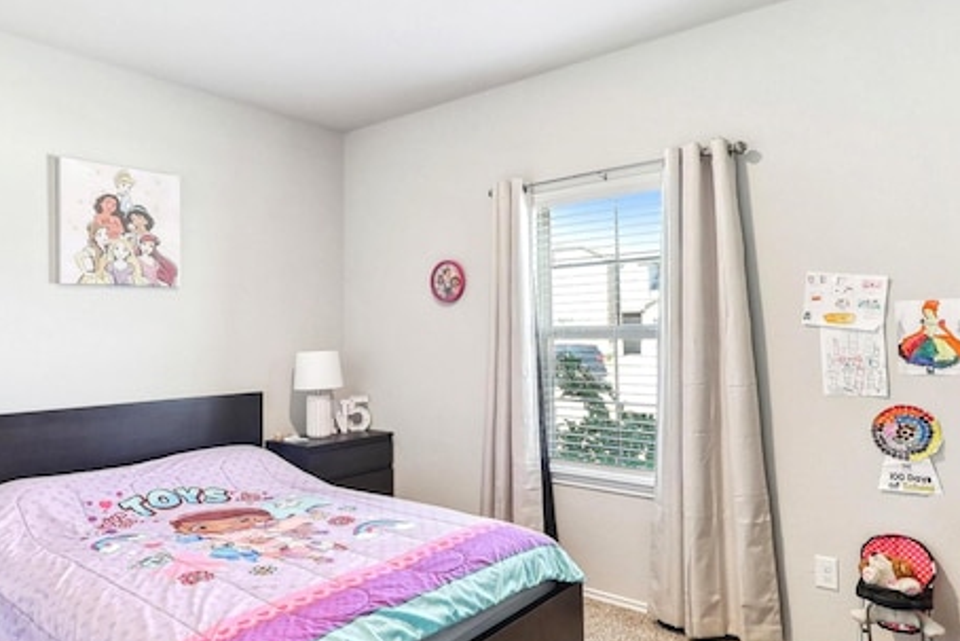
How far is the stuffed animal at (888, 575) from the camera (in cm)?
229.9
